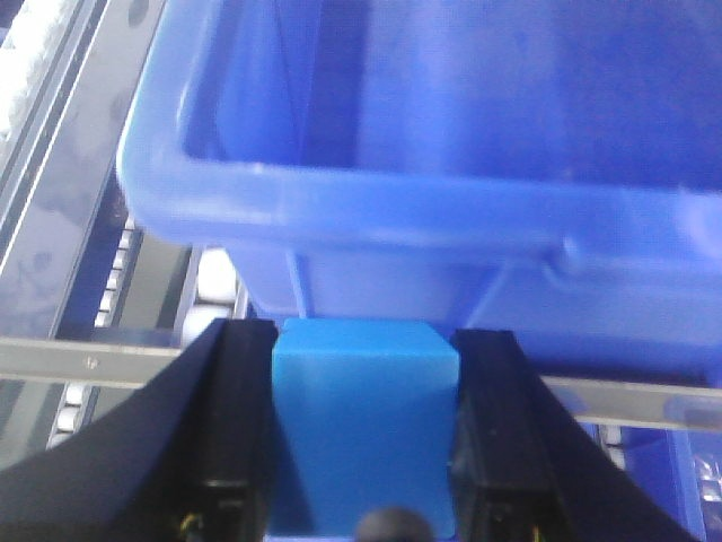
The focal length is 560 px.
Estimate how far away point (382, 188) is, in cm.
14.1
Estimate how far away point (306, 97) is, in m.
0.37
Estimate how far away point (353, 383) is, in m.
0.10
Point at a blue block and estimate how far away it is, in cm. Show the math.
Position in the image: (364, 388)
Opposite edges: (363, 514), (366, 321)
Size in pixels = √((366 − 363)² + (514 − 321)²) = 193 px
Real size ≈ 3.6 cm
Depth = focal length × real size / size in pixels = 560 × 3.6 / 193 = 10.4 cm
